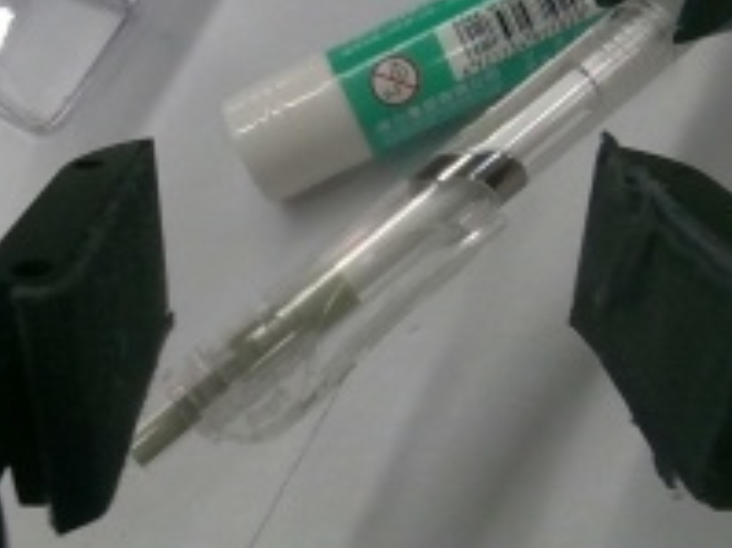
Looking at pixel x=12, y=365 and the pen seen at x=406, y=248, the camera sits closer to pixel x=12, y=365.
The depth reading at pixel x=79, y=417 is 8.2 cm.
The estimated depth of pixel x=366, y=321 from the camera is 11.0 cm.
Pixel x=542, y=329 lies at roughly 16.3 cm from the camera.
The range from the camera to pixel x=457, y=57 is 16.3 cm.
